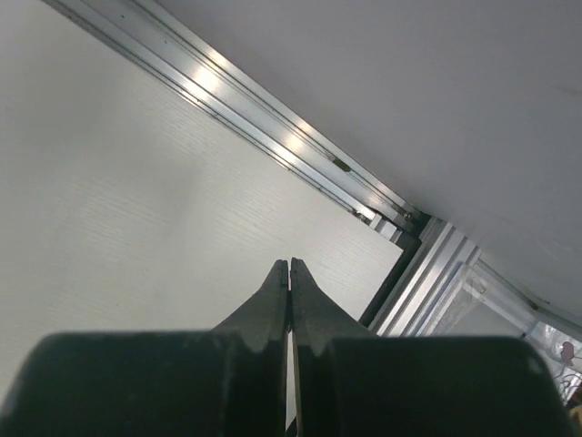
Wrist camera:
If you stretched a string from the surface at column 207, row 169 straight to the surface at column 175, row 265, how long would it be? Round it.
~9 centimetres.
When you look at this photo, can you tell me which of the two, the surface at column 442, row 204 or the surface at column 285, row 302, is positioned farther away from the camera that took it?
The surface at column 442, row 204.
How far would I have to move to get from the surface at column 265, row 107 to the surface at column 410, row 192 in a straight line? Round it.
~19 centimetres.
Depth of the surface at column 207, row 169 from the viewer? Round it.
~31 centimetres.
